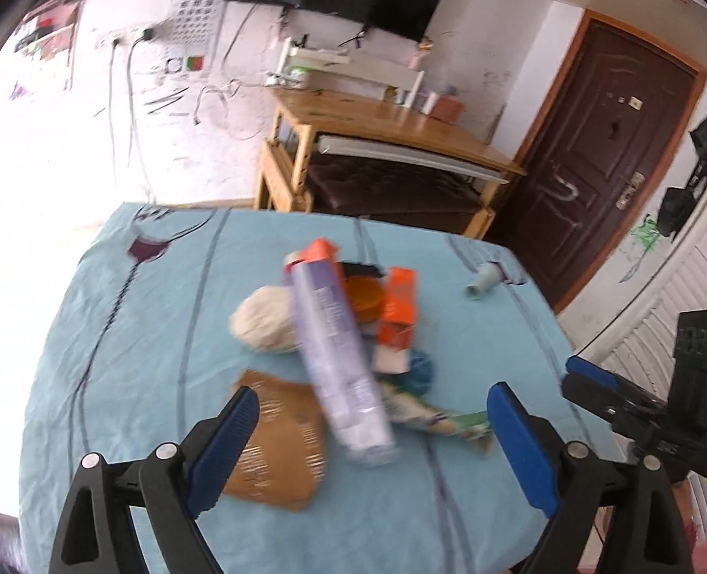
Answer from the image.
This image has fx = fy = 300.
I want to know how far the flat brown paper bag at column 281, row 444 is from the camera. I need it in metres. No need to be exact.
about 0.15 metres
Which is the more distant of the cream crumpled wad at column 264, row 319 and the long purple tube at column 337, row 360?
the cream crumpled wad
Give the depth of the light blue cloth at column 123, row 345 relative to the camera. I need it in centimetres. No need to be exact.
about 18 centimetres
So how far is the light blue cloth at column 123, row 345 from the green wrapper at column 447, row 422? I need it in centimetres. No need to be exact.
about 24 centimetres
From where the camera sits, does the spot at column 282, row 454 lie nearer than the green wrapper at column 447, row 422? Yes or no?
yes
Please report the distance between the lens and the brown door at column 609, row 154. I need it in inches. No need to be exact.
about 45 inches
